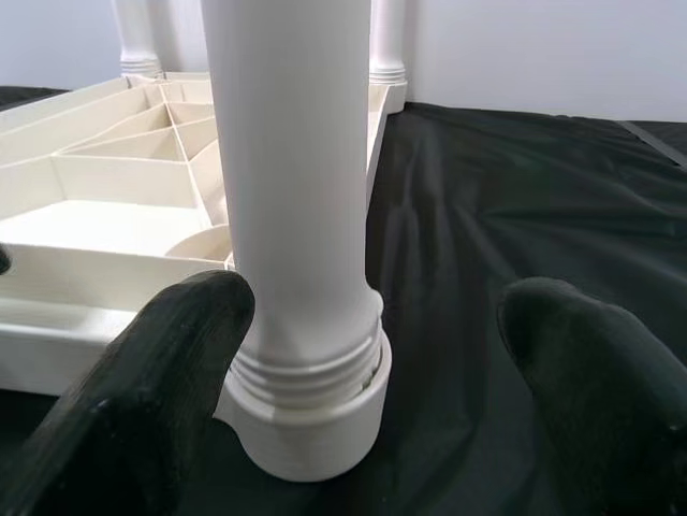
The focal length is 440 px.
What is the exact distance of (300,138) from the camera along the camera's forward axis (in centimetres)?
10.1

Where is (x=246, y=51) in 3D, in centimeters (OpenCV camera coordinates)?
(-2.1, -4.3, 9.3)

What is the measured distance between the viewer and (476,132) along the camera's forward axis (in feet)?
1.67

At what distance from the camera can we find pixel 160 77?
1.755 ft

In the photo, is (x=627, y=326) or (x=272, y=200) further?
(x=272, y=200)

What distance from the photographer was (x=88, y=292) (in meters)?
0.19

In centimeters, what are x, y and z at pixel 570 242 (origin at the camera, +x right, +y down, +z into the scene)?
(15.1, -0.5, 28.5)

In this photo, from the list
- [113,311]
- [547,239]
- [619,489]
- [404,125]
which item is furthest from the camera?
[404,125]

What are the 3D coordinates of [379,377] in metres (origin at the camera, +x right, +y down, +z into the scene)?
(0.012, 0.041, 0.140)

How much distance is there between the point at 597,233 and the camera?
0.975 ft

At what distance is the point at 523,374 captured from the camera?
94mm

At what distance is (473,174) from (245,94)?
1.082 feet

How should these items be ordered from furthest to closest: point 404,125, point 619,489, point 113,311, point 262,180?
1. point 404,125
2. point 113,311
3. point 262,180
4. point 619,489

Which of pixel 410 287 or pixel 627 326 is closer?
pixel 627 326

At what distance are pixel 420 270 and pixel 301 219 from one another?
6.06 inches

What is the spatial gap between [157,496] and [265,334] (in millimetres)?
61

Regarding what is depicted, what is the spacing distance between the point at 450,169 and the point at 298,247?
1.055ft

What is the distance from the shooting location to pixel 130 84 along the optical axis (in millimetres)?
522

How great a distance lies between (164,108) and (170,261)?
0.29m

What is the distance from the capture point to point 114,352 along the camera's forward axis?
2.48 inches

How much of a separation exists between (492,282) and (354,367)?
0.14m

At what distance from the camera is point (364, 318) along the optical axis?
0.427ft

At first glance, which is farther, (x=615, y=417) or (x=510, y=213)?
(x=510, y=213)
